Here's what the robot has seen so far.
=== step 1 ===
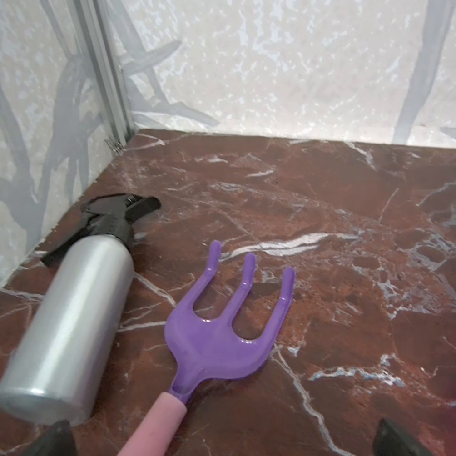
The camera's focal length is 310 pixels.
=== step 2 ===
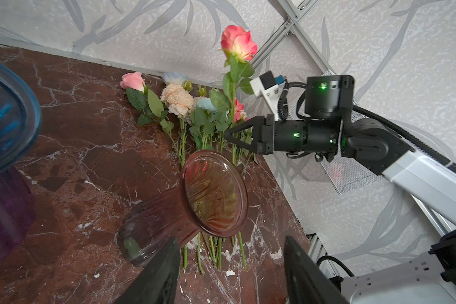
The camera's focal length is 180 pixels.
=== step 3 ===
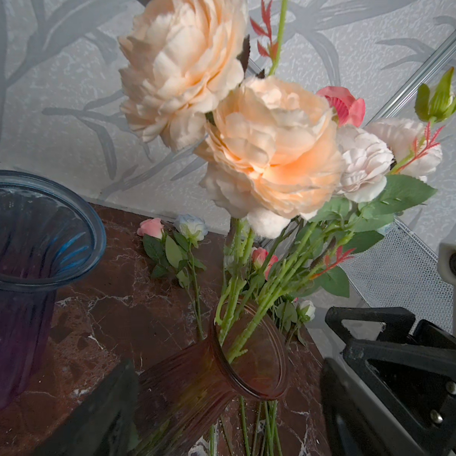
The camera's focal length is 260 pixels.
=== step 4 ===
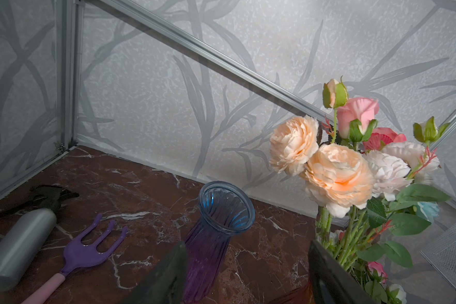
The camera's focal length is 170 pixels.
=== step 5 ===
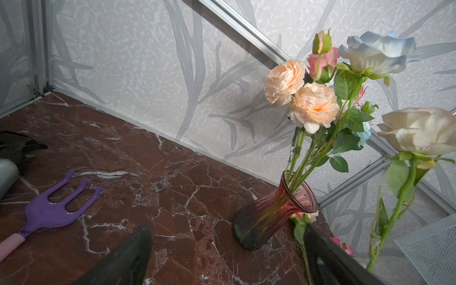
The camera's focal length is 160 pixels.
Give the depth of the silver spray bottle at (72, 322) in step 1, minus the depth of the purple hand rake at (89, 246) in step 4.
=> -160mm.
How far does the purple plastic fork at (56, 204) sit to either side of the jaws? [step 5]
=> 302mm to the left.
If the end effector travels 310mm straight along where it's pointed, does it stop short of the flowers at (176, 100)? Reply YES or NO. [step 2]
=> YES.
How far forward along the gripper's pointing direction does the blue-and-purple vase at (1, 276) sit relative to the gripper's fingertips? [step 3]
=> 62mm.
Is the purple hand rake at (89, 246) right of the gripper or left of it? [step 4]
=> Left.
